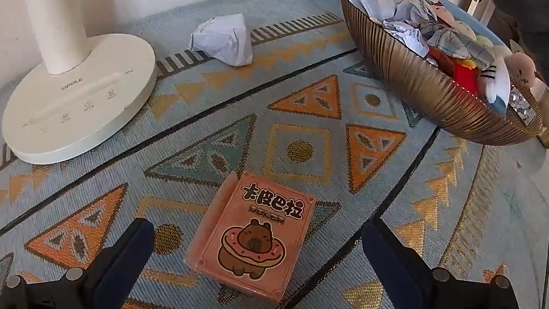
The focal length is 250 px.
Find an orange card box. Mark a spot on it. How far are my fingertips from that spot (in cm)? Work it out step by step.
Where the fingertips would meet: at (256, 213), depth ~ 13.1 cm
Orange card box: at (251, 251), depth ~ 10.4 cm
Ahead = object depth - fingertip depth = 10.4 - 13.1 = -2.7 cm
Right of the fingertips ~ -0.2 cm
Down from the fingertips ~ 1.0 cm
Distance = sqrt(ahead**2 + right**2 + down**2) = sqrt((-2.7)**2 + (-0.2)**2 + 1.0**2) = 2.9 cm
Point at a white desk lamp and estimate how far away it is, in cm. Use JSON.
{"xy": [89, 85], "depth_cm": 16.6}
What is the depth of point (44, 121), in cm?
14.0
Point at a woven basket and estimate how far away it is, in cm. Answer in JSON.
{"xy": [432, 92], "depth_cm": 14.8}
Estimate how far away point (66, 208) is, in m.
0.121
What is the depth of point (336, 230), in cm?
13.4
